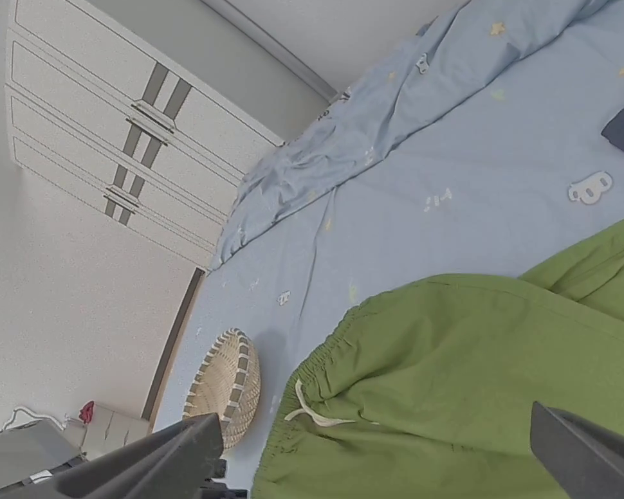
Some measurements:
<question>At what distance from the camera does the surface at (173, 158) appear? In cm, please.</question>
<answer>About 167.7 centimetres from the camera.</answer>
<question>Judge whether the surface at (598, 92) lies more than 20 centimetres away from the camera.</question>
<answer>yep</answer>
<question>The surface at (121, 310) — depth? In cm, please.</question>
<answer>Estimated at 259.9 centimetres.</answer>
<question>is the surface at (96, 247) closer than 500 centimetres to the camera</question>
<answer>yep</answer>
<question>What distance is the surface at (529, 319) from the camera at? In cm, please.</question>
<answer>25.6 centimetres, roughly.</answer>
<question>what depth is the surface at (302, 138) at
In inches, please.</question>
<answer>Somewhere near 47.4 inches.</answer>
